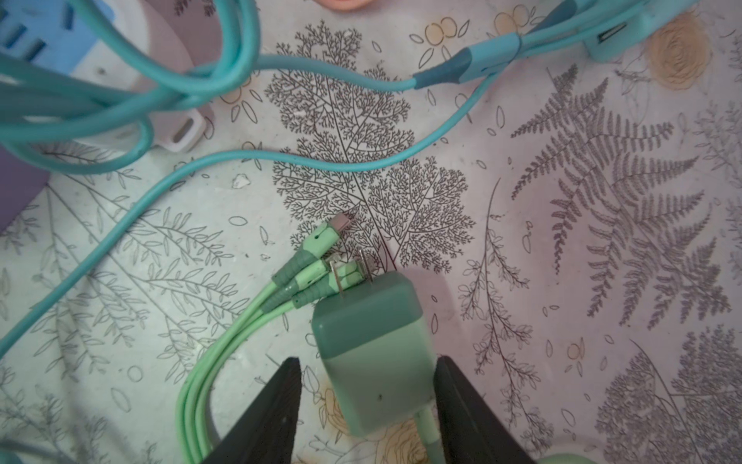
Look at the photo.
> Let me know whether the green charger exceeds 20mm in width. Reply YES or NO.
YES
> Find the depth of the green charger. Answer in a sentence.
The picture puts the green charger at a depth of 96mm.
